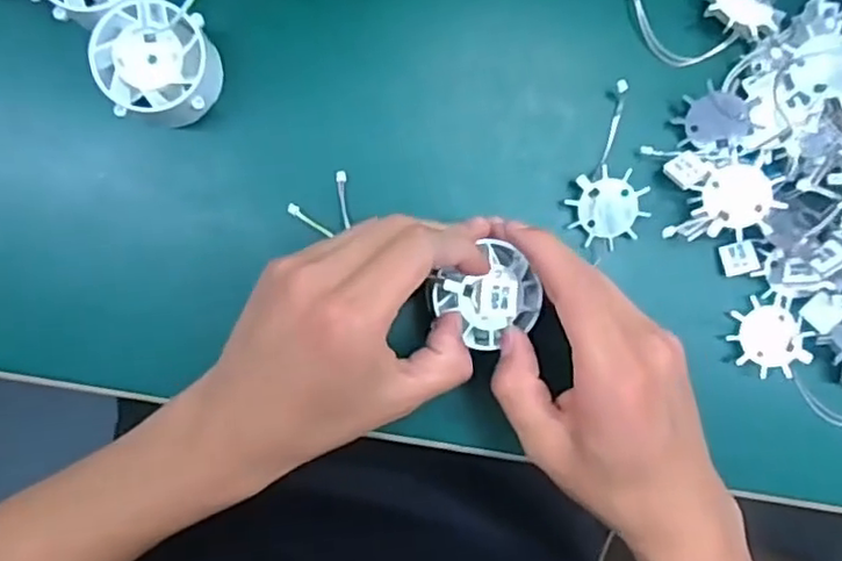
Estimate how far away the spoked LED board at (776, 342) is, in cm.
36.1
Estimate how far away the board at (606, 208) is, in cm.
35.4
